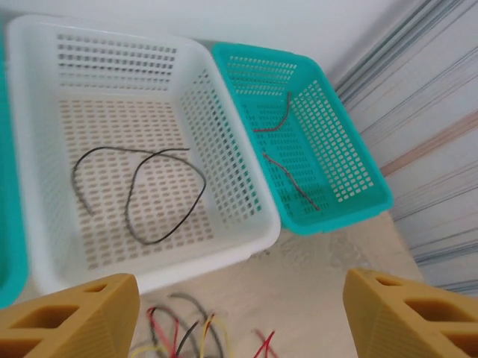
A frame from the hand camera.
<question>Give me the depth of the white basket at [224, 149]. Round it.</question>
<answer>around 43 centimeters</answer>
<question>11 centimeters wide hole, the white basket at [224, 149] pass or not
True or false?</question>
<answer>false</answer>
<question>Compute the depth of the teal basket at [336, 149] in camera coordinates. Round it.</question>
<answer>around 58 centimeters</answer>
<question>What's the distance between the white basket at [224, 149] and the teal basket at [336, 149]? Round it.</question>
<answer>around 27 centimeters</answer>
